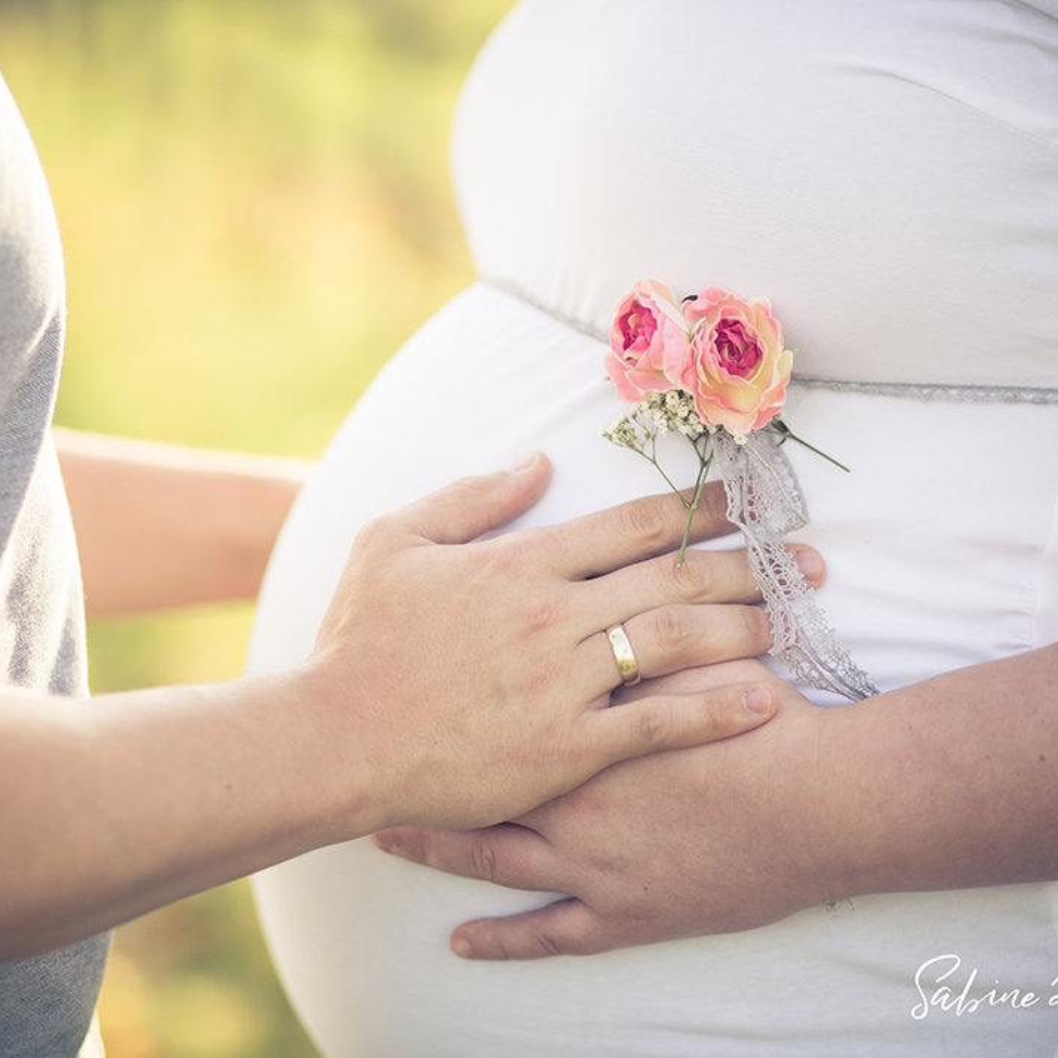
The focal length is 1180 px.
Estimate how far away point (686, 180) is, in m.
0.430
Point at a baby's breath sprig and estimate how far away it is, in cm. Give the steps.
Pixel: (658, 427)
Edge pixels: (648, 394), (682, 565)
Apparent size = √((682 − 648)² + (565 − 394)²) = 174 px
Physical size ≈ 6.3 cm
Distance from the camera = focal length × physical size / apparent size = 1180 × 6.3 / 174 = 42.7 cm
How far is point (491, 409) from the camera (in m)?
0.498
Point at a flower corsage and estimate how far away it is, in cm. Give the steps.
Pixel: (729, 434)
Edge pixels: (657, 283), (855, 700)
Apparent size = √((855 − 657)² + (700 − 283)²) = 462 px
Physical size ≈ 16.5 cm
Distance from the camera = focal length × physical size / apparent size = 1180 × 16.5 / 462 = 42.1 cm
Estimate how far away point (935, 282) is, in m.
0.410
